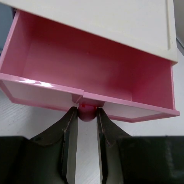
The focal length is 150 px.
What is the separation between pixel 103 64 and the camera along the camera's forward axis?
7.99 inches

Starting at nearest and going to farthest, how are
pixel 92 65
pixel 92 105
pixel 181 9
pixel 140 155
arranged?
1. pixel 140 155
2. pixel 92 105
3. pixel 92 65
4. pixel 181 9

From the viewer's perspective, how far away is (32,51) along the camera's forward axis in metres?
0.178

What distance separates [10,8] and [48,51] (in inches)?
3.01

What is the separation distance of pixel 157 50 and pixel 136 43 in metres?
0.022

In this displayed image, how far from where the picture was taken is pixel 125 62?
21.4 cm

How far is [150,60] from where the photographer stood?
186mm

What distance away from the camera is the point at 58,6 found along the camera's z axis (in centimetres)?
11.7

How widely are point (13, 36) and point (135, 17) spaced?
0.110 metres

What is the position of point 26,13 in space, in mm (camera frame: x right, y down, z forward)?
(-57, -70, 133)

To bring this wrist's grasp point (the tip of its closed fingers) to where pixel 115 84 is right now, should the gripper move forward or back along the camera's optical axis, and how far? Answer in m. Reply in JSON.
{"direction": "forward", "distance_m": 0.052}

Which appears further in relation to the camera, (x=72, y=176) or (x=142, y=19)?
(x=142, y=19)

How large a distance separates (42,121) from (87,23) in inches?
6.84

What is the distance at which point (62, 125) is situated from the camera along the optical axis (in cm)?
9.7

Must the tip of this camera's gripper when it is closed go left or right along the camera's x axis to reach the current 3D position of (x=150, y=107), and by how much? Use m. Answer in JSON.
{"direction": "right", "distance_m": 0.052}

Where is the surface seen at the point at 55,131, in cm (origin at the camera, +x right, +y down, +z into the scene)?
(-2.1, 2.3, 8.7)

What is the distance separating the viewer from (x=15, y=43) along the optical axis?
0.400 feet

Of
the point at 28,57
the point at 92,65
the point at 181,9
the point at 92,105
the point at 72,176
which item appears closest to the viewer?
the point at 72,176

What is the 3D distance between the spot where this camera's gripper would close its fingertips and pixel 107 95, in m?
0.052

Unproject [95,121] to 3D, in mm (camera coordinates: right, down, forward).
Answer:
(7, 53, 269)

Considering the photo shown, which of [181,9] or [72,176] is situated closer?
[72,176]

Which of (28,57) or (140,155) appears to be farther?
(28,57)

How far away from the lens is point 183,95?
365 mm

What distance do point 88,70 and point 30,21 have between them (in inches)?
3.31

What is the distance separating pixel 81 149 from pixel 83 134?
0.080 ft

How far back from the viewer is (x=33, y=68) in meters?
0.174

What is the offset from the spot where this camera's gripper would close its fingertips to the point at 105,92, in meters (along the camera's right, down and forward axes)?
(0.021, -0.018, 0.045)
